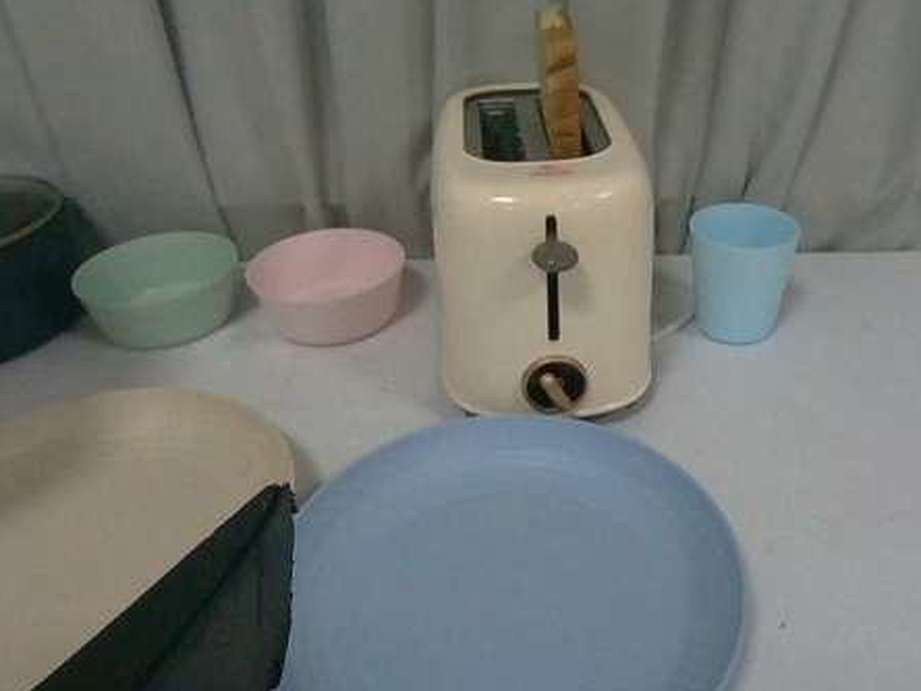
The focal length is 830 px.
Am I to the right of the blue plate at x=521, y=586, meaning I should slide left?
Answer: yes
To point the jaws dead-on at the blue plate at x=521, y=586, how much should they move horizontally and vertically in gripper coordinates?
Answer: left 1.3 centimeters and down 25.7 centimeters
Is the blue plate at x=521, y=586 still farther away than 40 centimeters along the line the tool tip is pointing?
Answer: no
